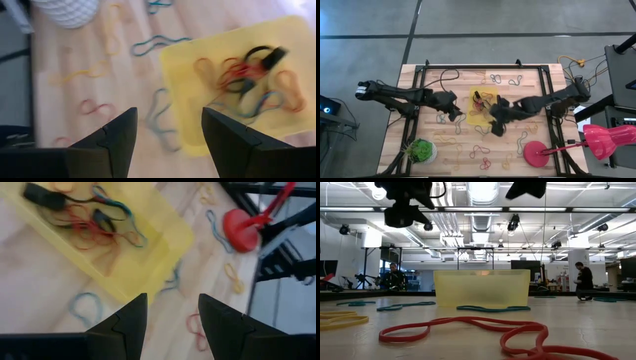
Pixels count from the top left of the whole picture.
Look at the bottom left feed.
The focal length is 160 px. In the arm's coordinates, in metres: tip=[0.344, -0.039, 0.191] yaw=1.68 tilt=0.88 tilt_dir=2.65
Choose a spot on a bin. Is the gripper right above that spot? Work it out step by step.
Bin: at (163, 231)
Spot straight below the gripper: (101, 316)
Offset right in the image ≈ 0.109 m
Offset up in the image ≈ 0.187 m
Image right, in the arm's axes = (cos(yaw), sin(yaw)) = (cos(1.68), sin(1.68)) = (-0.109, 0.994)
Image up, in the arm's axes = (-sin(yaw), cos(yaw)) = (-0.994, -0.109)
Move = offset right × image right + offset up × image up = 0.109 × (-0.109, 0.994) + 0.187 × (-0.994, -0.109) = (-0.198, 0.088) m
New position = tip + move = (0.344, -0.039) + (-0.198, 0.088) = (0.146, 0.049) m
Length of the move = √((-0.198)² + 0.088²) = 0.217 m
Lined up (within 0.02 m)? 0.217 ≥ 0.02, so no
